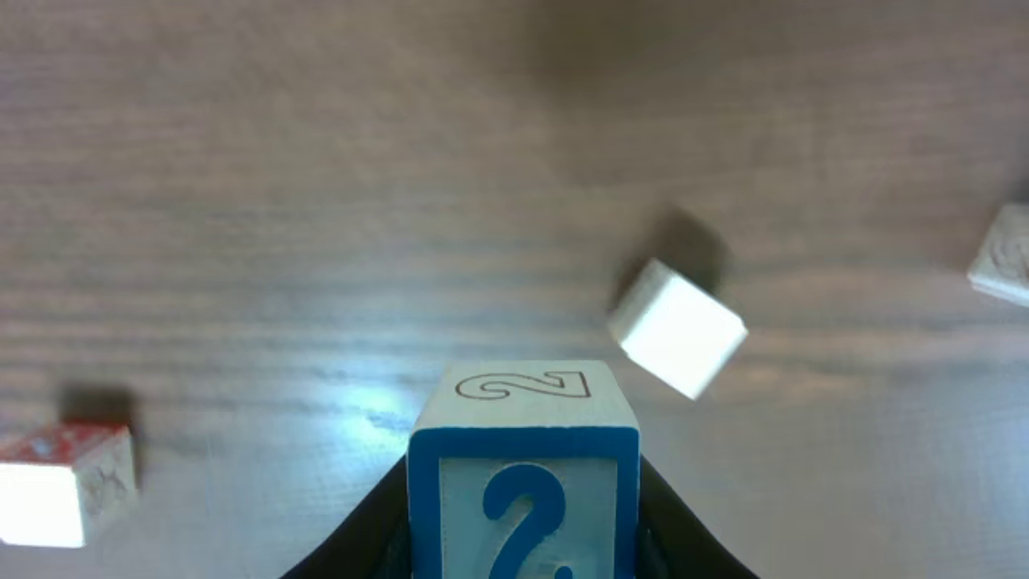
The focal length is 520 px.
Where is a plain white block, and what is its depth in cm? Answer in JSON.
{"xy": [677, 330], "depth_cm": 16.8}
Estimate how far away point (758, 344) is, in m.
0.201
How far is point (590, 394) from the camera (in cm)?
8.1
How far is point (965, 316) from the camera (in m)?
0.199
